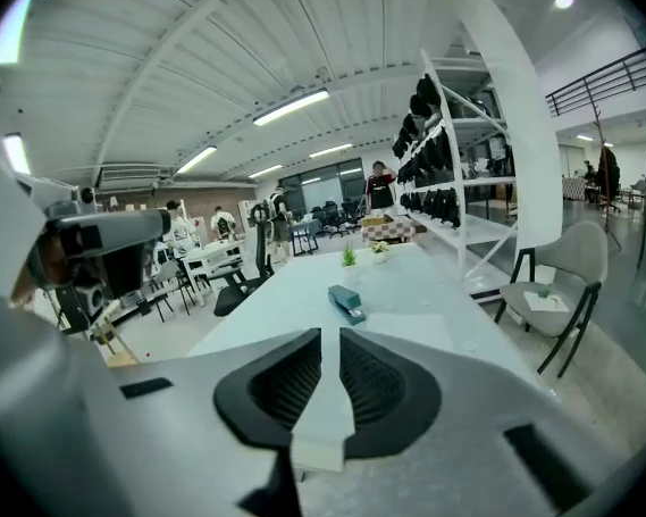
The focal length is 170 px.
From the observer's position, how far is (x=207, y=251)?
2060mm

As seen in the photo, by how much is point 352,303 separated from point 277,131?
4158mm

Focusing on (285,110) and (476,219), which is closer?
(476,219)

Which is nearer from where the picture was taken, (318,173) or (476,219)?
(476,219)

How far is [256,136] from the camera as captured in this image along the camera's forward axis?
3.132 meters

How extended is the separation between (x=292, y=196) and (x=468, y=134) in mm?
4460

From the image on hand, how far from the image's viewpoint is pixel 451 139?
2.513 feet

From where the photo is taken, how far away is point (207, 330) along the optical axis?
175.0cm

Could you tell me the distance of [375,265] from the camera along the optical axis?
61.1 cm

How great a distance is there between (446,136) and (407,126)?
0.782 m

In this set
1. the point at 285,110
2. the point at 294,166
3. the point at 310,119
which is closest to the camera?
the point at 285,110

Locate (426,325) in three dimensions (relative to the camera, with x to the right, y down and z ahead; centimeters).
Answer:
(19.3, 13.0, 28.5)

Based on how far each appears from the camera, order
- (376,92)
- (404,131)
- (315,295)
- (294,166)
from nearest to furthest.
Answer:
(315,295)
(404,131)
(376,92)
(294,166)

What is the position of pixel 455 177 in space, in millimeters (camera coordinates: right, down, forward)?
(851, -501, 846)

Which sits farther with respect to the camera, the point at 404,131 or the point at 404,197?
the point at 404,197

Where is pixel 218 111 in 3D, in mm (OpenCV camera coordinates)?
(-1698, -2289, 1907)

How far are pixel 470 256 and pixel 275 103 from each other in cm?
366.0

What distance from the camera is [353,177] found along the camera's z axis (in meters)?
4.592

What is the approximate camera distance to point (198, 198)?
3.813 metres

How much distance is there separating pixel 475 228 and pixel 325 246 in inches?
138.73

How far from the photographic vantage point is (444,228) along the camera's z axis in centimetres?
132.6

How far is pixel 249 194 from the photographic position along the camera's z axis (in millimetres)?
4967

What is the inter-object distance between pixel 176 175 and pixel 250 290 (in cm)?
416.2
